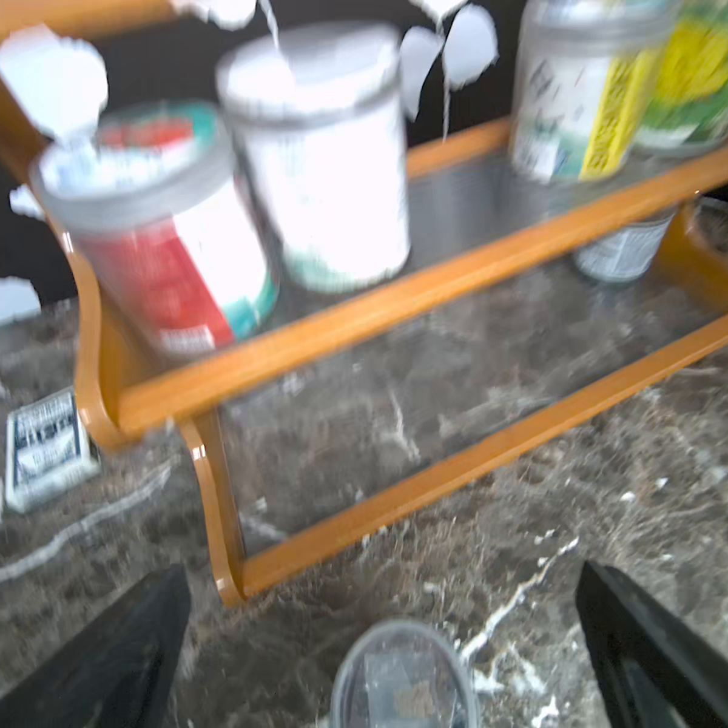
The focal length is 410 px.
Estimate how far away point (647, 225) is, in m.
0.36
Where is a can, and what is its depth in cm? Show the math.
Position in the image: (144, 193)
Endpoints: (93, 267), (245, 192)
Size in pixels = √((245 − 93)² + (267 − 192)²) = 169 px
Physical size ≈ 7.1 cm
Distance = focal length × physical size / size in pixels = 410 × 7.1 / 169 = 17.2 cm
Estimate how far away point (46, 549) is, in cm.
32.0
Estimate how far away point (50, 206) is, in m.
0.16
